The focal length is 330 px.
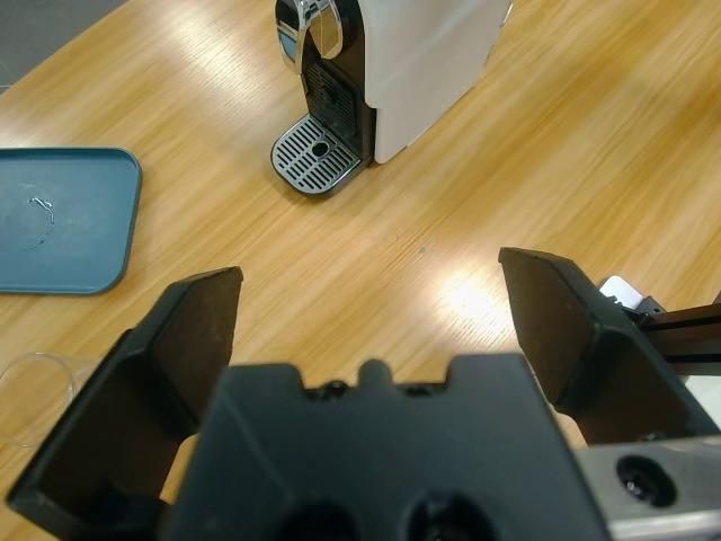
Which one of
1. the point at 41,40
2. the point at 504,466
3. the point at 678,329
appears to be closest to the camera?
the point at 504,466

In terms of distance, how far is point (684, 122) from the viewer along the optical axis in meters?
0.419

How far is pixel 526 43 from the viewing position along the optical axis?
43.7 centimetres

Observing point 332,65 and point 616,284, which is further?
point 616,284

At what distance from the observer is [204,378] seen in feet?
0.315

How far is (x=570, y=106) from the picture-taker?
1.376ft

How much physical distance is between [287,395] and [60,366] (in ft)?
1.382

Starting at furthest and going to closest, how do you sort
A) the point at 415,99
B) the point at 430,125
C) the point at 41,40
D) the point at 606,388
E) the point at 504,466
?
the point at 41,40 > the point at 430,125 > the point at 415,99 > the point at 606,388 > the point at 504,466

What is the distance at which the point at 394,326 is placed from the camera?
0.358 m

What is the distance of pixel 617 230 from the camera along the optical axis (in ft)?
1.269

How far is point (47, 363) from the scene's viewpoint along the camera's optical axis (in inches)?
13.35

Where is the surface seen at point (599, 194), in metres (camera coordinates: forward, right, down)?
(0.395, 0.275, -0.116)

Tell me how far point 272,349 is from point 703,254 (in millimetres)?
506

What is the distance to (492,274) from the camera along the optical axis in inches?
14.70

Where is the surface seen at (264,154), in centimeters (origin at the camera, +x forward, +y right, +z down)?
(39.3, -12.2, -16.1)

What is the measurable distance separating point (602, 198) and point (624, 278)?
0.098 meters

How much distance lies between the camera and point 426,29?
0.258 meters

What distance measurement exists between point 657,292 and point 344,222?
362 millimetres

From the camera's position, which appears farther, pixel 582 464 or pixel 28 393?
pixel 28 393

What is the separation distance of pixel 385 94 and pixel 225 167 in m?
0.210

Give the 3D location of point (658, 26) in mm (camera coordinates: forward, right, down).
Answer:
(453, 414, -378)

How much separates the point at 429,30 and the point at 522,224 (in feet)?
0.722

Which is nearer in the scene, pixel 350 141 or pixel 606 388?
pixel 606 388
